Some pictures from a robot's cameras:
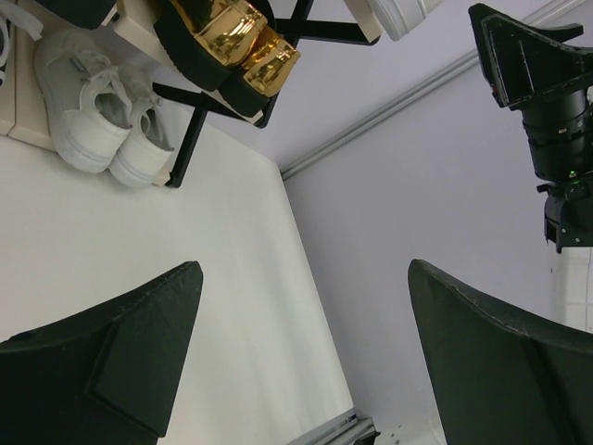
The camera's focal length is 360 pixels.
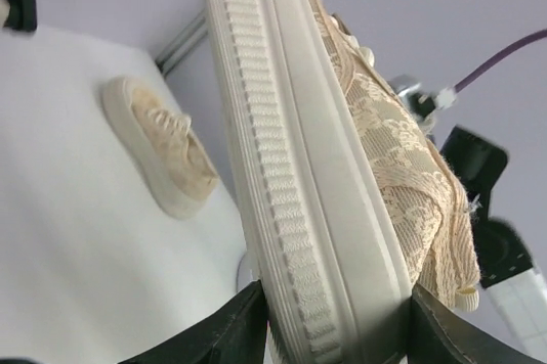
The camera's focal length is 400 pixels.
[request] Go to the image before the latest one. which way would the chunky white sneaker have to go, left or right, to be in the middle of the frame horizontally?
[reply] Right
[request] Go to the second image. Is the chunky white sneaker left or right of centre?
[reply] Left
